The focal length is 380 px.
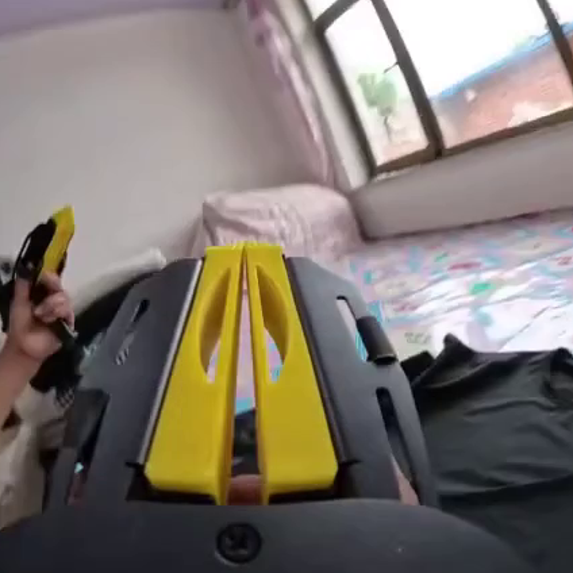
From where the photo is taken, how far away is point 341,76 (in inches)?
104.17

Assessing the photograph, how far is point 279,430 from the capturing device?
69mm

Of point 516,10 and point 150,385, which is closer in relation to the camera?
point 150,385

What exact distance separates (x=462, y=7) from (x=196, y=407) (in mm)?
2490

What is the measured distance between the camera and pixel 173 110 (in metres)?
2.703

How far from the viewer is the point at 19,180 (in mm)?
2335

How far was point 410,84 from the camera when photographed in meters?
2.206

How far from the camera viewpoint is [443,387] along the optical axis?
641 millimetres

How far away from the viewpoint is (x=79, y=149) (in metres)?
2.473

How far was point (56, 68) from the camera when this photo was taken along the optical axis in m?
2.349

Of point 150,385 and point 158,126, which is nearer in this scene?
point 150,385

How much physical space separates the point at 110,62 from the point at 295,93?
1520 millimetres

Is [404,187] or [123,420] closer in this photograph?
[123,420]

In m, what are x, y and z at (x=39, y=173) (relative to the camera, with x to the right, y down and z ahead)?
(-1.839, -0.827, 2.384)

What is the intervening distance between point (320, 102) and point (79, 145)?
1874mm

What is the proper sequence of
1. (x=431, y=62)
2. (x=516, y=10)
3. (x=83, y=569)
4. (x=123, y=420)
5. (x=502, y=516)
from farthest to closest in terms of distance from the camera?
(x=431, y=62)
(x=516, y=10)
(x=502, y=516)
(x=123, y=420)
(x=83, y=569)

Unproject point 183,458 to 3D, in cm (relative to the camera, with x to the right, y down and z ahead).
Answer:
(-1.8, 3.1, 6.3)

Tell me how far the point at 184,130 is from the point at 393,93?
1600mm

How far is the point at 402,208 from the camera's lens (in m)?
2.394

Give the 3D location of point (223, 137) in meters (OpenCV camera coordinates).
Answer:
(-0.492, -1.190, 2.855)

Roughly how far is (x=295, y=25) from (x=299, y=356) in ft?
10.351

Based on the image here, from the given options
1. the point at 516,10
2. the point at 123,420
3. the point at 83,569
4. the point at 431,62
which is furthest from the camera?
the point at 431,62

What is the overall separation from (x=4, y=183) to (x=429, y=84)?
3.087 meters
